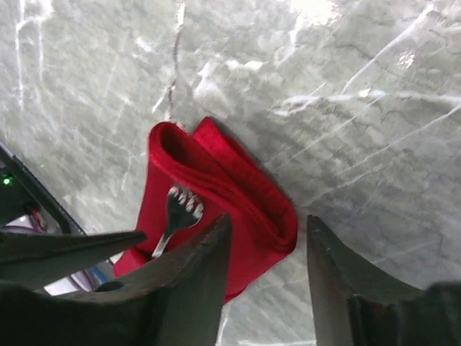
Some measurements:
Input: Determine the axial distance between the fingertips and the spoon. Use inches. Reply in plain English.
Output: About 1.3 in.
Input: How much more must the gripper move forward for its fingers to be level with the red napkin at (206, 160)? Use inches. Reply in plain English.
Output: 1.0 in from the fingertips.
Input: Determine whether the gripper is lined up with the red napkin to a tolerance of 2 in. Answer yes or no.
Output: Yes
